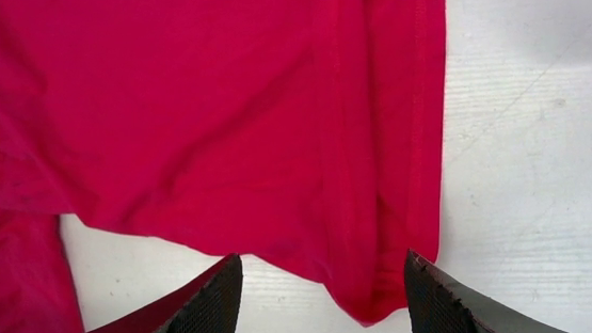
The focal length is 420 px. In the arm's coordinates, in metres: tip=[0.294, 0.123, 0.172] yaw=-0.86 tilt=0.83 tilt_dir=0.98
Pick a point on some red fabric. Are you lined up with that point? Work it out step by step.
Red fabric: pixel (213, 96)
Where the gripper would land if lowered straight down: (387, 211)
Offset right in the picture ~ -0.133 m
Offset up in the picture ~ 0.087 m
Picture right, in the arm's axes = (cos(yaw), sin(yaw)) = (cos(-0.86), sin(-0.86)) = (0.652, -0.758)
Picture up, in the arm's axes = (-sin(yaw), cos(yaw)) = (0.758, 0.652)
Move = offset right * picture right + offset up * picture up = -0.133 * (0.652, -0.758) + 0.087 * (0.758, 0.652) = (-0.021, 0.158) m
Target = tip + move = (0.294, 0.123) + (-0.021, 0.158) = (0.273, 0.281) m
Distance to move = sqrt((-0.021)**2 + 0.158**2) = 0.159 m
Lined up (within 0.02 m)? 0.159 >= 0.02, so no
